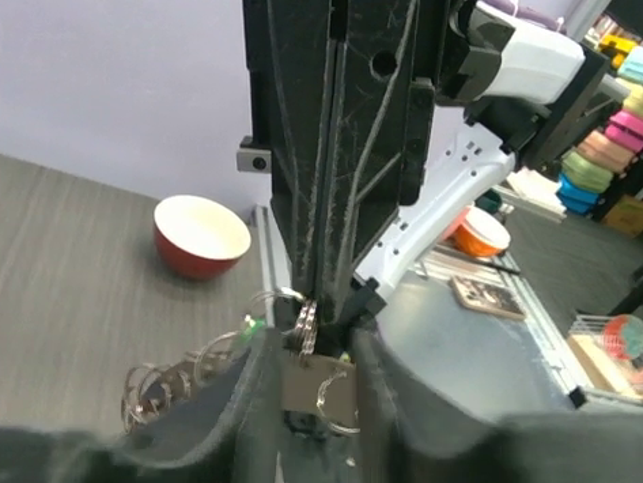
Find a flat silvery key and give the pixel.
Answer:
(307,385)

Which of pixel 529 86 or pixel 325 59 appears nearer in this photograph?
pixel 325 59

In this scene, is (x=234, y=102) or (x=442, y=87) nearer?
(x=442, y=87)

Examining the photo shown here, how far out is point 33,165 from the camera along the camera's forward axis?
2.279ft

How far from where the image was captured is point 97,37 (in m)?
0.667

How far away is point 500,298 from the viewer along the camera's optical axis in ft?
3.159

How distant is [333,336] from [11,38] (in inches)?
20.70

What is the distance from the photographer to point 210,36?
688mm

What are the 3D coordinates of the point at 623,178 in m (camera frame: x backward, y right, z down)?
(-4.596, 2.618, -0.541)

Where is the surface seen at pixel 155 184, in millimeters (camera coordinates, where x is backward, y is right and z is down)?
(-797, -245, -84)

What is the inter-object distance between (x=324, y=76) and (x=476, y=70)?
0.174 m

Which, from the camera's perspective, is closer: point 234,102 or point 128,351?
point 128,351

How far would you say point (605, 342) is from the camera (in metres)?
2.593

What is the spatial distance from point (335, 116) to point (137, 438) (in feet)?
0.395

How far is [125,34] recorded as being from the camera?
67.1cm

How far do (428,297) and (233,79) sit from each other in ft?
1.475

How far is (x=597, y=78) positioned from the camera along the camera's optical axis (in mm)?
483

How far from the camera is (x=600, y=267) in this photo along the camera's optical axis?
3.936 metres
